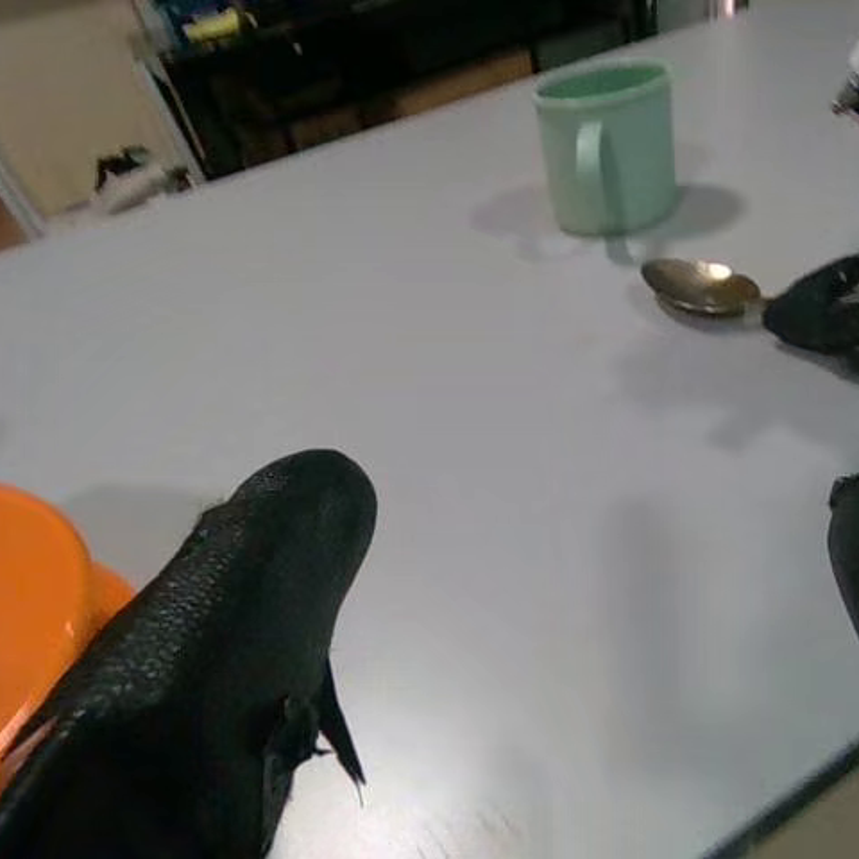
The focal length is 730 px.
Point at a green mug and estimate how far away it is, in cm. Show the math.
Position in the image: (607, 147)
Endpoints: (542, 154), (674, 143)
Span in pixels = sqrt((674 - 542)**2 + (154 - 143)**2) = 132 px
Physical span ~ 7.4 cm
Depth = focal length * physical span / span in pixels = 730 * 7.4 / 132 = 40.9 cm
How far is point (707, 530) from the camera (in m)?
0.238
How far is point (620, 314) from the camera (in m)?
0.351
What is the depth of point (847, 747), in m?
0.179
